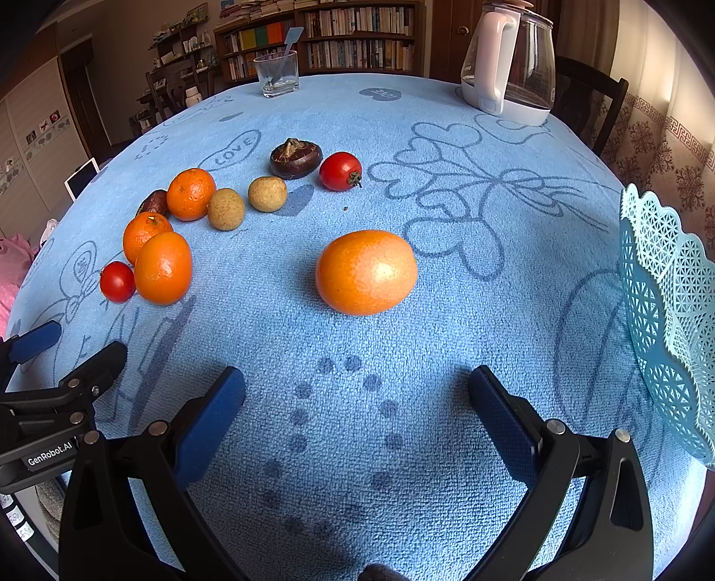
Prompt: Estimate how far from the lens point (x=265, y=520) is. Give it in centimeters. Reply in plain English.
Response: Measured from the camera, point (x=265, y=520) is 7.2cm away.

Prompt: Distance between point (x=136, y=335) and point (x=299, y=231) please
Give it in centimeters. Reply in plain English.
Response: The straight-line distance between point (x=136, y=335) and point (x=299, y=231) is 11.9cm.

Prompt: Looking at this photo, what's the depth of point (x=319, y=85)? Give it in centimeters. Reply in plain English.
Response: The range from the camera to point (x=319, y=85) is 36.9cm.

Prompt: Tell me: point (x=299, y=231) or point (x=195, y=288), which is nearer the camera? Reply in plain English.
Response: Comparing how far point (x=299, y=231) and point (x=195, y=288) are from the camera, the nearer is point (x=195, y=288).

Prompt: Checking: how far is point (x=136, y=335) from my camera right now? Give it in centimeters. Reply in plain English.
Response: Seen from the camera, point (x=136, y=335) lies at a depth of 12.0cm.

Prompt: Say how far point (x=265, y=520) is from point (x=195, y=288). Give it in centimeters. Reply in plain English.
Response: A straight line from point (x=265, y=520) to point (x=195, y=288) would be 12.5cm long.

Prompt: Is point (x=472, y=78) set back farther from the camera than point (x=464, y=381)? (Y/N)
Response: Y

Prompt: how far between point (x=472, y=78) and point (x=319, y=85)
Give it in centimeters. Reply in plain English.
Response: The segment joining point (x=472, y=78) and point (x=319, y=85) has a length of 25.6cm.

